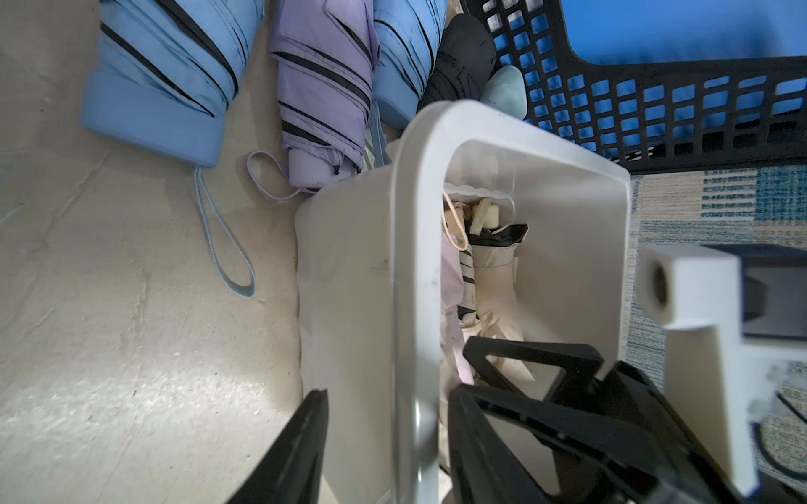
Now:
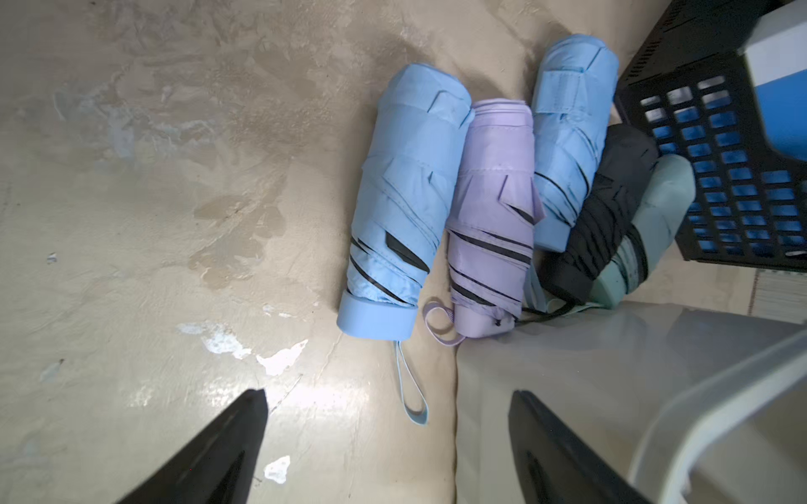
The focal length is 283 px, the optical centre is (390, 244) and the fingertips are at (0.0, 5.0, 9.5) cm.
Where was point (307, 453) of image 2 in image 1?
[44, 328]
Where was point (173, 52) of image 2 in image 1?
out of view
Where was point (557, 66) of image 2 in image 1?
out of view
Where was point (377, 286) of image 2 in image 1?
[139, 59]
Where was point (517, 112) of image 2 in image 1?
out of view
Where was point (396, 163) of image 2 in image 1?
out of view
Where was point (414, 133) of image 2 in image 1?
out of view
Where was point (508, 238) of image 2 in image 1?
[338, 60]
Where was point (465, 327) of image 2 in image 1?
[298, 175]
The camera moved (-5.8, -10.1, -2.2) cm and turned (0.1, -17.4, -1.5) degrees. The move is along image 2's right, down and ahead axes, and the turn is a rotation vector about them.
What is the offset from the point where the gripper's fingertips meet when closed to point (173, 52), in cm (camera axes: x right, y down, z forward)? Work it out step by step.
In image 1: out of view, so can't triangulate
Depth by eye ≈ 14.7 cm
Right of the camera ≈ -11.3 cm
Down from the camera ≈ -9.4 cm
From the fingertips = (right, down, depth) - fingertips = (-11.3, -9.4, 14.7) - (0.0, 5.0, 9.5) = (-11.3, -14.4, 5.2) cm
Between the fingers? no
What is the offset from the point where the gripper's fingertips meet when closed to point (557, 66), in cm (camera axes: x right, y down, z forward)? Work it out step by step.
In image 1: out of view, so can't triangulate
Depth by eye ≈ 22.2 cm
Right of the camera ≈ 13.2 cm
Down from the camera ≈ -13.1 cm
From the fingertips = (right, down, depth) - fingertips = (13.2, -13.1, 22.2) - (0.0, 5.0, 9.5) = (13.2, -18.1, 12.7) cm
Between the fingers? no
